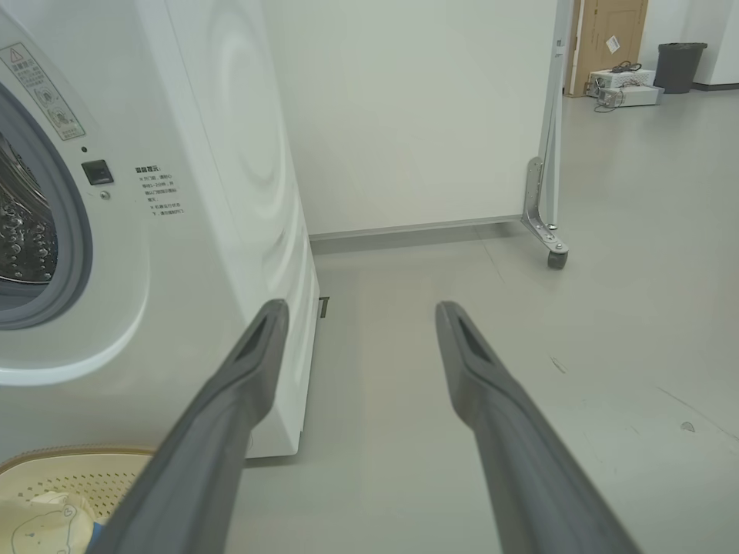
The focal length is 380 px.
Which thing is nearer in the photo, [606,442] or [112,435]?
[112,435]

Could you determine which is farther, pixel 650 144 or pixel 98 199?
pixel 650 144

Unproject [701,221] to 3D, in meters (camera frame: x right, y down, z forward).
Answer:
(0.950, -0.159, 1.123)

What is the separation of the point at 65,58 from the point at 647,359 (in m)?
0.908

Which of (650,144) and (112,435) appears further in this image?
(650,144)

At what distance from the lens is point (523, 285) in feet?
3.090

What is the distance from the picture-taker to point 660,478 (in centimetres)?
51.4

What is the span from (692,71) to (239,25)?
3038 mm

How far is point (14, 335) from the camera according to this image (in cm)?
42.6

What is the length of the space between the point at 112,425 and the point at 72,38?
1.523 feet

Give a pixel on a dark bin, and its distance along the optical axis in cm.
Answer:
[680, 65], 240.8 cm

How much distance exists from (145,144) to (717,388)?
88.5 cm

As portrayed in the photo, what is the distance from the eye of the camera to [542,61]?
0.881m

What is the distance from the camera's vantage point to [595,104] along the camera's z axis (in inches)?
101.43

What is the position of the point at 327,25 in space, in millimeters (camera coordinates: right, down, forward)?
(-89, -525, 819)

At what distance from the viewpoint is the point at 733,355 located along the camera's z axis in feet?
2.262

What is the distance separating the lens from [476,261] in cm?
105.9

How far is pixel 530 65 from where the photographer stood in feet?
2.901
